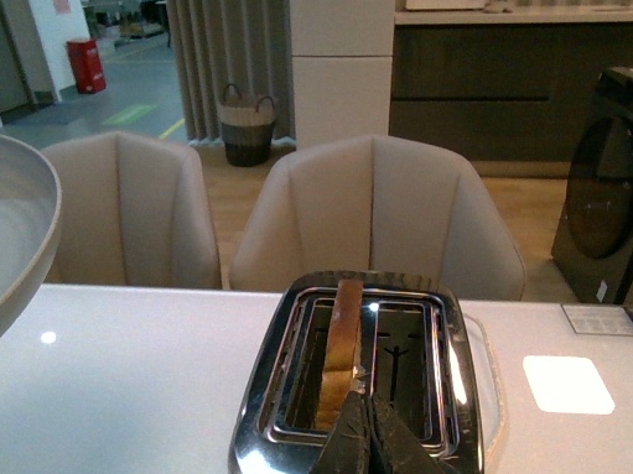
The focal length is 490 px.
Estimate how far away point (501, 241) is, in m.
0.83
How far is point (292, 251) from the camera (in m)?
0.88
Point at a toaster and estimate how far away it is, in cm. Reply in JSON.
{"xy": [458, 404], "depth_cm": 31.5}
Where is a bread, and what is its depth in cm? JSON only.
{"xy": [342, 329], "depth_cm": 33.2}
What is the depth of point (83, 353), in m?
0.66
